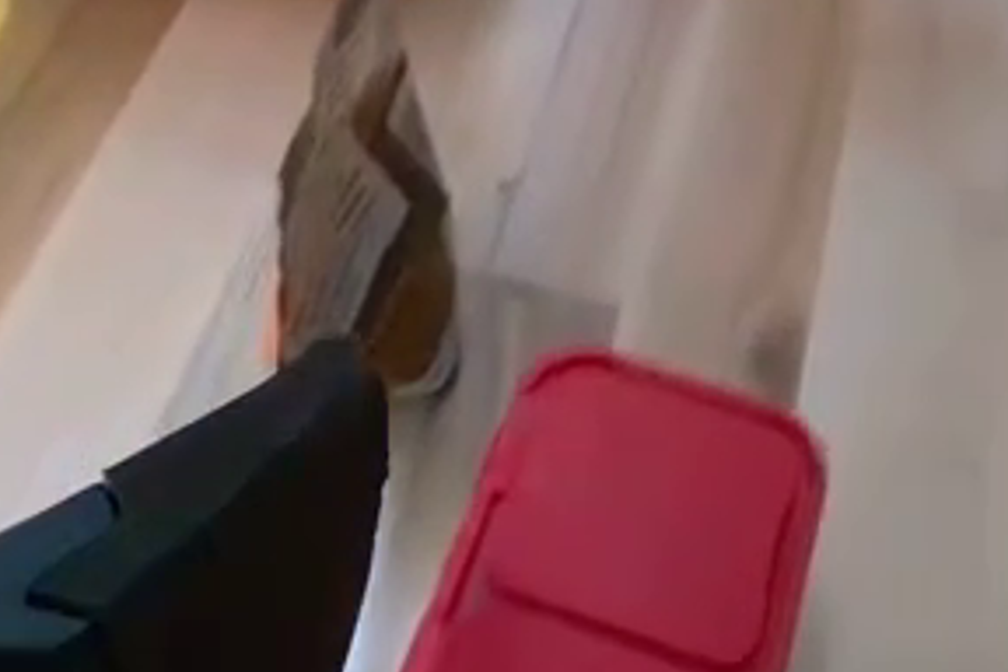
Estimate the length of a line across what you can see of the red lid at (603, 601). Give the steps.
True size ≈ 4.7 cm
Endpoints: (447, 565), (788, 645)
Size in pixels = √((788 - 447)² + (645 - 565)²) = 350 px
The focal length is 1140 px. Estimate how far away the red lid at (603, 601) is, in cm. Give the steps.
Depth = focal length · true size / size in pixels = 1140 · 4.7 / 350 = 15.3 cm
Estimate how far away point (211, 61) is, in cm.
29.1
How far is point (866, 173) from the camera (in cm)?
29.2
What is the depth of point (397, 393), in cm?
23.6
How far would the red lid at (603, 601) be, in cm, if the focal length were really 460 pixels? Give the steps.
Depth = focal length · true size / size in pixels = 460 · 4.7 / 350 = 6.2 cm
